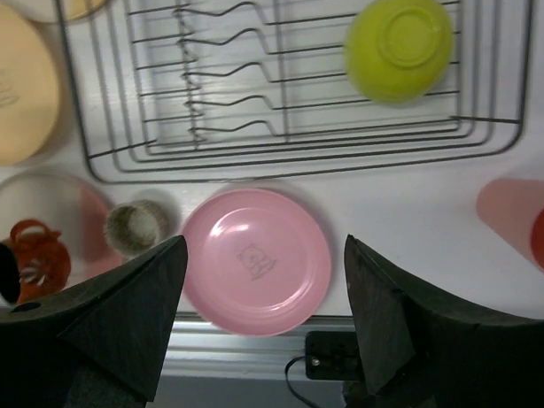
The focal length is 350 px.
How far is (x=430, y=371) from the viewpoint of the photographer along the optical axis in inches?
2.56

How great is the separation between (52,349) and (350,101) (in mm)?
392

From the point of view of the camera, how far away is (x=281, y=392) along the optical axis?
501 mm

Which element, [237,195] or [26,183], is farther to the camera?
[26,183]

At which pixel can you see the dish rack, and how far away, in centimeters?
(287,150), 42.6 centimeters

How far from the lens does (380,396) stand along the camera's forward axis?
9.6 centimetres

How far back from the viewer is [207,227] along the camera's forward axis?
45.4cm

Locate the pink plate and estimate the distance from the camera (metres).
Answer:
(256,261), 0.460 metres

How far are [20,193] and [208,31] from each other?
33.6 cm

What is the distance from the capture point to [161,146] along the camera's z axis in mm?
443

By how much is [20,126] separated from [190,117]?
23.1 centimetres

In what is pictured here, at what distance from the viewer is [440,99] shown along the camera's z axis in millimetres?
392

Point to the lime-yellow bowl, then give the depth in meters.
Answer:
(400, 46), 0.318 meters

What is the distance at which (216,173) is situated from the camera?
17.44 inches

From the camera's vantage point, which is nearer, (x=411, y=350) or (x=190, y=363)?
(x=411, y=350)

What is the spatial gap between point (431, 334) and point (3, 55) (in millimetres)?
565

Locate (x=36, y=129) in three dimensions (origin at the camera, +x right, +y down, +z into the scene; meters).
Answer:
(-0.307, -0.097, 0.452)

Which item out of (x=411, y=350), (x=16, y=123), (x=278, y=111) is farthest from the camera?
(x=16, y=123)

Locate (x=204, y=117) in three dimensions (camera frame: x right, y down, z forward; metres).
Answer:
(-0.083, -0.107, 0.427)

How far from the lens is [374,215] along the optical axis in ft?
1.422
